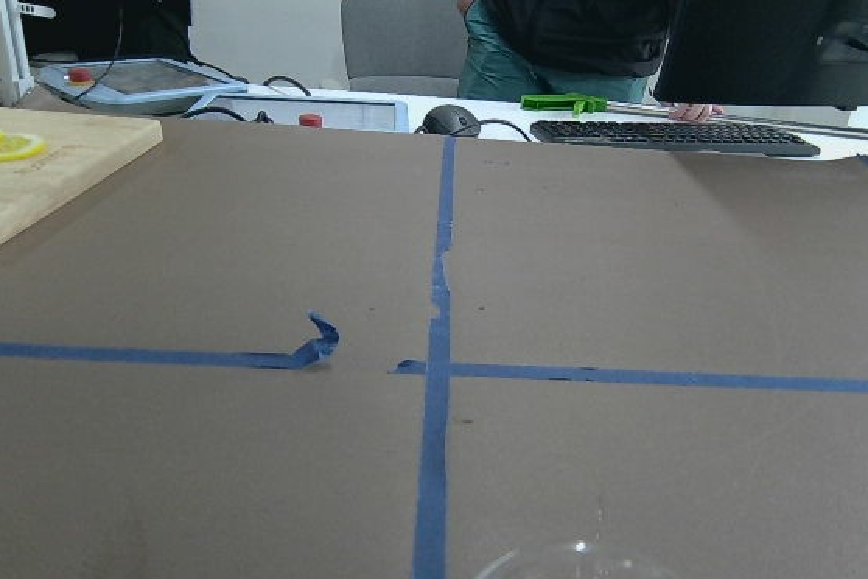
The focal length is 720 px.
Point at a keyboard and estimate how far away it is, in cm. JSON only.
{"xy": [727, 136], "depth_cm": 114.4}
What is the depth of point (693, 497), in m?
0.25
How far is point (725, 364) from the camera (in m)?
0.33
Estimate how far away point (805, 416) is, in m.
0.30
